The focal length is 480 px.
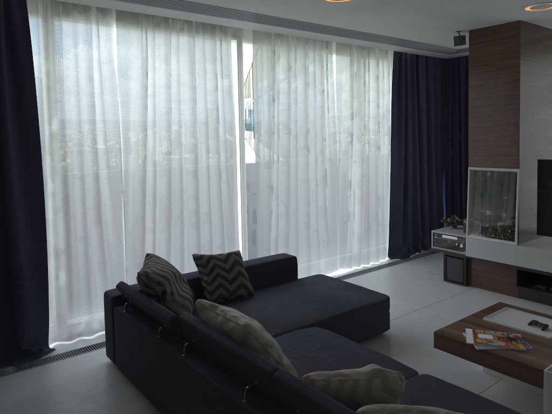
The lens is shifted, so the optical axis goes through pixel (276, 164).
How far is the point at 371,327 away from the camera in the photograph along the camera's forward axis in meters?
3.53

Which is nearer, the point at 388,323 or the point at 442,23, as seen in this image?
the point at 388,323

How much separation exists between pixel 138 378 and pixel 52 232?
1.36 m

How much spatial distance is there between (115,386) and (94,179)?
1.51 meters

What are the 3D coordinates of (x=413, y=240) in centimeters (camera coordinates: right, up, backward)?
(179, -100, -622)

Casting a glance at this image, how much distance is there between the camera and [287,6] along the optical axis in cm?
370

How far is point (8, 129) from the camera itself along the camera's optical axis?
327 centimetres

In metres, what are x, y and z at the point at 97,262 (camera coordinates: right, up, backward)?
(-1.41, -0.77, -3.77)

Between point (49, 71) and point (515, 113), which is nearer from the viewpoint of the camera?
point (49, 71)

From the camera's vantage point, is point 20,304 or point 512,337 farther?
point 20,304

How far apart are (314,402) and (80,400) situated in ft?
5.95

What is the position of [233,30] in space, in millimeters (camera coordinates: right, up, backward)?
(-405, 1277, -4553)

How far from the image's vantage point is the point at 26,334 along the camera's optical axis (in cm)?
340

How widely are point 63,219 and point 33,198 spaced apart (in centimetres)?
27

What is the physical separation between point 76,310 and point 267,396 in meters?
2.29

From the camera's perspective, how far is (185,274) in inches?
143

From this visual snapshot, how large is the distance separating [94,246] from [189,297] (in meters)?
1.12

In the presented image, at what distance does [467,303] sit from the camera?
4.32 m

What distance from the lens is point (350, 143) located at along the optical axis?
5.35 m

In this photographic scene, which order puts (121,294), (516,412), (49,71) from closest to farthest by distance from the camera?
(516,412), (121,294), (49,71)

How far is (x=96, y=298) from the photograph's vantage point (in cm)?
379

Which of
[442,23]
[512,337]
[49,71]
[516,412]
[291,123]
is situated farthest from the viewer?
[291,123]

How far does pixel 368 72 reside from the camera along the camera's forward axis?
18.2ft
